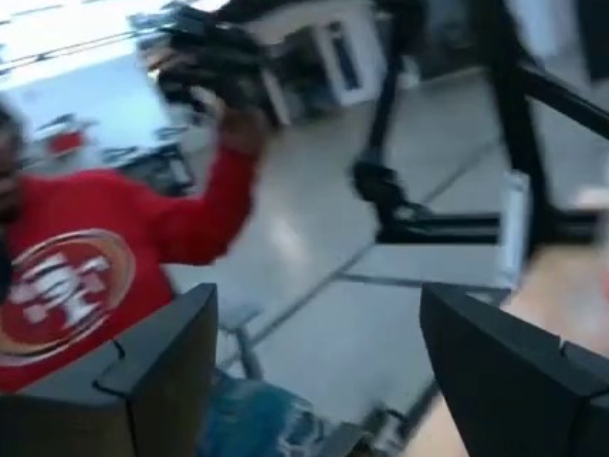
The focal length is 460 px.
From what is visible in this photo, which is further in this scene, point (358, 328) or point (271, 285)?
point (271, 285)

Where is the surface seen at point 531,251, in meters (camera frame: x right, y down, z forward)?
(0.306, 0.031, 0.636)

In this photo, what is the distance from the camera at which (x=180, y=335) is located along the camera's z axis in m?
0.08

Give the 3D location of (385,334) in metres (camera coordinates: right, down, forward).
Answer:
(0.354, 0.468, 2.054)

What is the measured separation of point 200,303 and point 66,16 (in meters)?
4.53

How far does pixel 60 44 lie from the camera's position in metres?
3.74

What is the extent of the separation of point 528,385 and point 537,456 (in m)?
0.01

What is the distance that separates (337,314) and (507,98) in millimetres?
1884

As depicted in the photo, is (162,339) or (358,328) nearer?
(162,339)

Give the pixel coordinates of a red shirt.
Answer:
[61,291]

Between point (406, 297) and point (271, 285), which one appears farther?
point (271, 285)

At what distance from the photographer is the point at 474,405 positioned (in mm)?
85

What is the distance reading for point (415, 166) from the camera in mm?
3838

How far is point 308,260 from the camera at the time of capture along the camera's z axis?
314.2 centimetres

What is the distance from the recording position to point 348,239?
323.2 centimetres

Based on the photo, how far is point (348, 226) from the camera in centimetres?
346.5

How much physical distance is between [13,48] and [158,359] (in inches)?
177.71

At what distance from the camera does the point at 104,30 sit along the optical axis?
3874 mm
